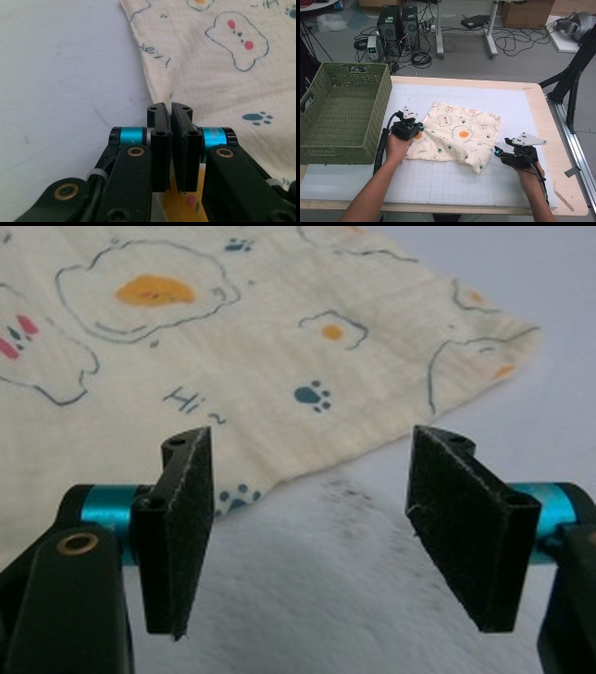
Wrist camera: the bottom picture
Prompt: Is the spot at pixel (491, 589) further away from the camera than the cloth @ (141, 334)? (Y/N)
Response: N

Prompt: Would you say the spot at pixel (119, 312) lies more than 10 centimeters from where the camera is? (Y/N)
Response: Y

